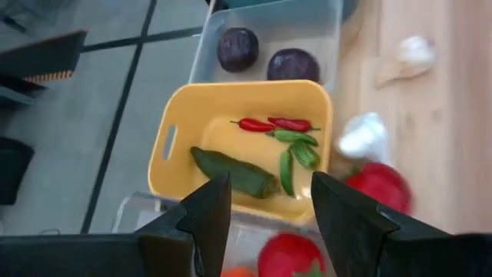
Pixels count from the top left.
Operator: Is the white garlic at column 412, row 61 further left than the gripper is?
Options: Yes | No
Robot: No
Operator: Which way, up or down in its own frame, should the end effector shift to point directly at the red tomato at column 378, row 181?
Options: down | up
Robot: down
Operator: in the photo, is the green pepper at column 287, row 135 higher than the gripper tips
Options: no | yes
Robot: yes
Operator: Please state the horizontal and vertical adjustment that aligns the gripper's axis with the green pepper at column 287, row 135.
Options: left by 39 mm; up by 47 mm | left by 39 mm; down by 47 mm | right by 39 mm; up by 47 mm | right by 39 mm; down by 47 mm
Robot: right by 39 mm; down by 47 mm
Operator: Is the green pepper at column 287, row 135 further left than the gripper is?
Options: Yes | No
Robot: No
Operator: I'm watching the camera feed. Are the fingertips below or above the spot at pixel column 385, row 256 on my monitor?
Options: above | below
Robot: above
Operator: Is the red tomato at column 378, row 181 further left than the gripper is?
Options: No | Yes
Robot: No
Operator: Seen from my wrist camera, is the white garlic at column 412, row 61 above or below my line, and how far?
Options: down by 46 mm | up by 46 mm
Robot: up by 46 mm
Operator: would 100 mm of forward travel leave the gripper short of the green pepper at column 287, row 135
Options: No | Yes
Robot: Yes
